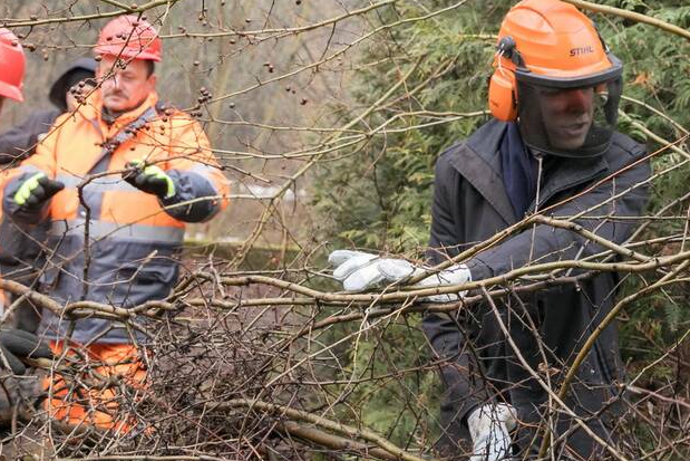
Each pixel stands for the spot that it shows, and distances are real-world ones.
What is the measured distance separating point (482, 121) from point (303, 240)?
1328mm

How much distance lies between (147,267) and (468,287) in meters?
2.31

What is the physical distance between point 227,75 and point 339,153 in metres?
6.16

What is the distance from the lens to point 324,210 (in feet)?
19.7

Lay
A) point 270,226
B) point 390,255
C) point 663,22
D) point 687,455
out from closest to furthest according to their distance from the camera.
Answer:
point 687,455 → point 390,255 → point 663,22 → point 270,226

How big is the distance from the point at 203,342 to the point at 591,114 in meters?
1.51

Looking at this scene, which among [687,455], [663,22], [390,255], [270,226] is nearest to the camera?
[687,455]

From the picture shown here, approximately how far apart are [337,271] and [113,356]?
1.52 metres

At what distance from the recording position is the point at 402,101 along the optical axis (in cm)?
556

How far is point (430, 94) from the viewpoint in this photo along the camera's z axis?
533 cm

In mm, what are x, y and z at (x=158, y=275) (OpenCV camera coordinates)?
(-809, 193, 4555)

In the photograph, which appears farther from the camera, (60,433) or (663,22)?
(663,22)

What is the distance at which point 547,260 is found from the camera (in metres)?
3.11

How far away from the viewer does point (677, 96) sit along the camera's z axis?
4.56 metres

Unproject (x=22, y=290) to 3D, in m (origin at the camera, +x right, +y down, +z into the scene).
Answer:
(-1.02, 0.19, 3.34)

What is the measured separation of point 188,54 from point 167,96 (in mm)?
1923

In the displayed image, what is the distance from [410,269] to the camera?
296 cm

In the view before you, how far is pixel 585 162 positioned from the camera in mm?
3417

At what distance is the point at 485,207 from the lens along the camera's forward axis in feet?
11.5

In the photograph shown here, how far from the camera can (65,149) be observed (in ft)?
16.0

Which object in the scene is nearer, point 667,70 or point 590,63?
point 590,63

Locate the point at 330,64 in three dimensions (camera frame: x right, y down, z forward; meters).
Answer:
(-0.07, -0.76, 4.70)
